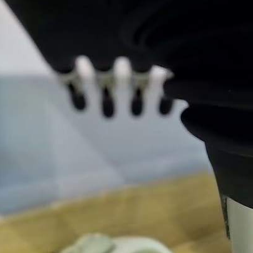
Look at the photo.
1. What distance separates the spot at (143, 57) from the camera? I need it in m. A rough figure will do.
0.10 m
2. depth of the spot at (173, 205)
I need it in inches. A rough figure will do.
11 in
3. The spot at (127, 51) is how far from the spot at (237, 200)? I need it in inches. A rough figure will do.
4 in
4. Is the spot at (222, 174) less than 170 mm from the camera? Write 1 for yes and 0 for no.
1
